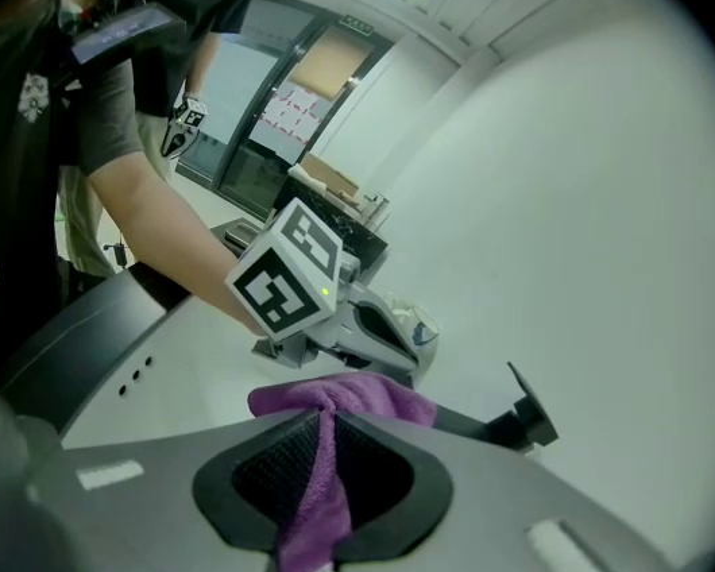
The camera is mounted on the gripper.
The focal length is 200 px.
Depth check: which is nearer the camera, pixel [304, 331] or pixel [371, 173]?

I'd say pixel [304, 331].

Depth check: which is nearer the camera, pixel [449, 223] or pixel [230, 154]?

I'd say pixel [449, 223].

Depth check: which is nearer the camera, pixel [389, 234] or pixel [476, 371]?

I'd say pixel [476, 371].

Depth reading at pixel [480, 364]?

Roughly 11.4 in from the viewpoint.

